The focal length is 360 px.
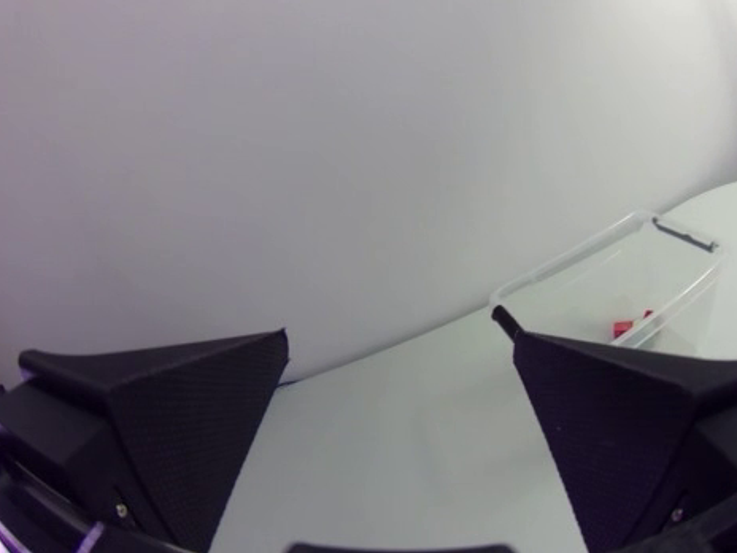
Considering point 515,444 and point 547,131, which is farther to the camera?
point 547,131

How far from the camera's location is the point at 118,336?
76.8cm

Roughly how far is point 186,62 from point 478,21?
529 mm

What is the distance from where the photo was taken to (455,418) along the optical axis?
516 mm

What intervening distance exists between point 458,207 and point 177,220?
54.8 centimetres

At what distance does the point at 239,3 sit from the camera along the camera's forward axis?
1.520ft

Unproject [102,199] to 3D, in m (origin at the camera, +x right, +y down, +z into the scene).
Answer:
(-0.582, -0.149, 0.612)

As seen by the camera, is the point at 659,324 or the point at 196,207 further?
the point at 196,207

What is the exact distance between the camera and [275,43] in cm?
50.3

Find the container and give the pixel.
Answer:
[682, 290]

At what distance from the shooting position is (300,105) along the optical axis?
1.822 feet

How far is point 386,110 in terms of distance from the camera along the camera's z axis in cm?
56.2

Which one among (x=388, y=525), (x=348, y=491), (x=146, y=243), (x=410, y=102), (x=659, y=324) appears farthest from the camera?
(x=146, y=243)

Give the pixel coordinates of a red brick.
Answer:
(629, 324)

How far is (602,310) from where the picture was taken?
482mm

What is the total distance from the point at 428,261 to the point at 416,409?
0.279 m

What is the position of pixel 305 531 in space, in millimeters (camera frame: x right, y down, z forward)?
(-102, 386, 439)

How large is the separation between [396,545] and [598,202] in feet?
2.388

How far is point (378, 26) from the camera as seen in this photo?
495 millimetres
